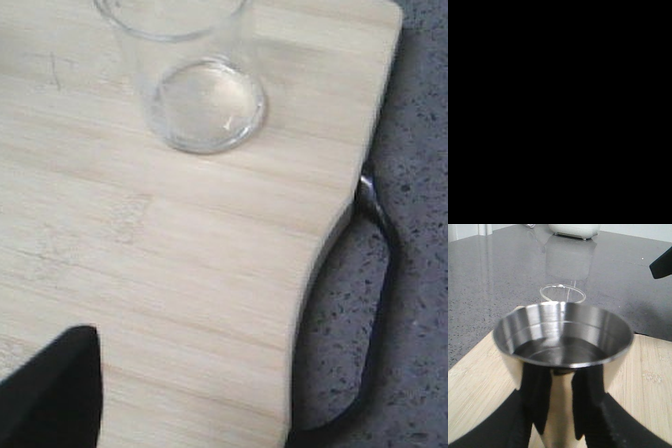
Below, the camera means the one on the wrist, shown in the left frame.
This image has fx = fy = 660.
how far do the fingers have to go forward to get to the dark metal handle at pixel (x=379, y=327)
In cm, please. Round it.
Something like 8 cm.
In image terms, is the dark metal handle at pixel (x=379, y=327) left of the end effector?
Nope
